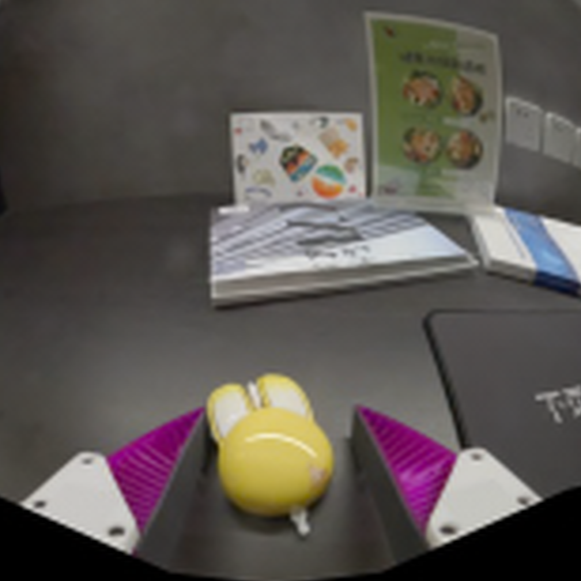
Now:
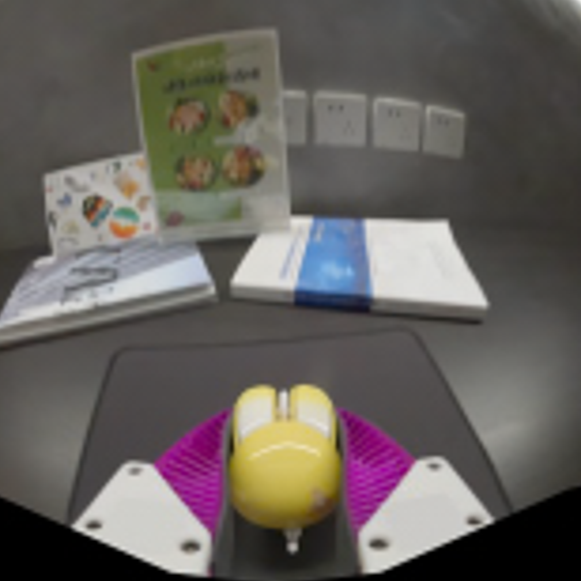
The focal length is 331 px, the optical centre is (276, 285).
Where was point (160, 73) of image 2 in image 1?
[397, 41]
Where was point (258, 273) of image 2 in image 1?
[502, 251]
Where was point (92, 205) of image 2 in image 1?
[293, 157]
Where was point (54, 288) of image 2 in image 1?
[279, 241]
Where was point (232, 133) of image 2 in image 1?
[459, 117]
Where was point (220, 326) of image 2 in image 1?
[493, 295]
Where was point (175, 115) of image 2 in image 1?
[410, 85]
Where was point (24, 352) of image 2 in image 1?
[282, 313]
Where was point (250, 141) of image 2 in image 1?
[473, 128]
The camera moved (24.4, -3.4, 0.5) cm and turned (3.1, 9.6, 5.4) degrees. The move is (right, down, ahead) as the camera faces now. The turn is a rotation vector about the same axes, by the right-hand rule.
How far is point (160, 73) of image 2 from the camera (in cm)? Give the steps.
In image 1: (397, 41)
Lens distortion: too large to triangulate
Estimated depth ≈ 38.1 cm
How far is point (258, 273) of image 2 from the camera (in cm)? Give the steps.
In image 1: (502, 251)
Lens distortion: too large to triangulate
Estimated depth ≈ 38.6 cm
